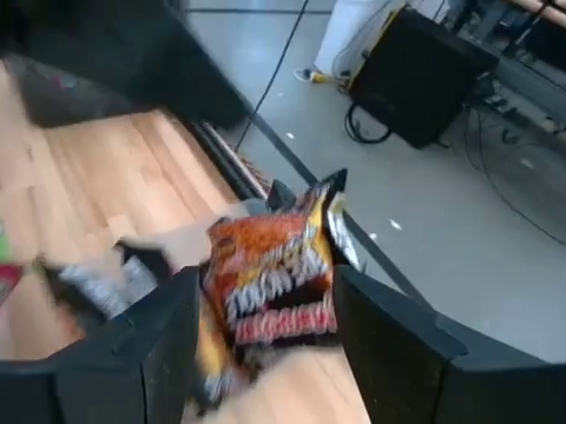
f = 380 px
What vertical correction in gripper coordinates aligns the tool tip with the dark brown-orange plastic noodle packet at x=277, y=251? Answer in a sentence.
For the arm to point straight at the dark brown-orange plastic noodle packet at x=277, y=251, its up/down shift in the end effector's frame is 2.1 in down.
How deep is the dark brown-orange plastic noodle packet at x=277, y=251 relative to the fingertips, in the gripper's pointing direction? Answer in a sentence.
The remaining forward travel before the fingers are even with the dark brown-orange plastic noodle packet at x=277, y=251 is 5.0 in.
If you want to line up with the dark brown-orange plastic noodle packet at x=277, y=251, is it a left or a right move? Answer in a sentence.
Compared with the jaws, the dark brown-orange plastic noodle packet at x=277, y=251 is off to the right.
